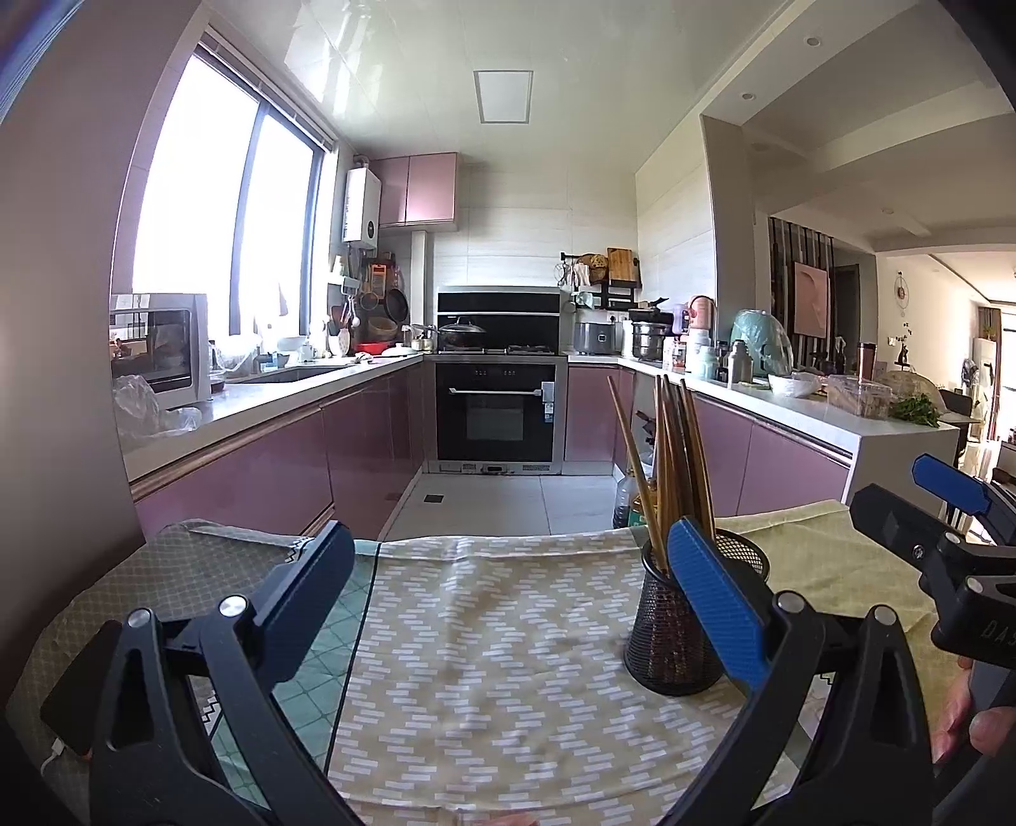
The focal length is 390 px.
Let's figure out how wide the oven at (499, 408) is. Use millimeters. about 830 mm
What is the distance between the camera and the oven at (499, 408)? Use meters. about 2.492 m
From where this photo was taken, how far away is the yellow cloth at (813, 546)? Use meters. about 0.353 m
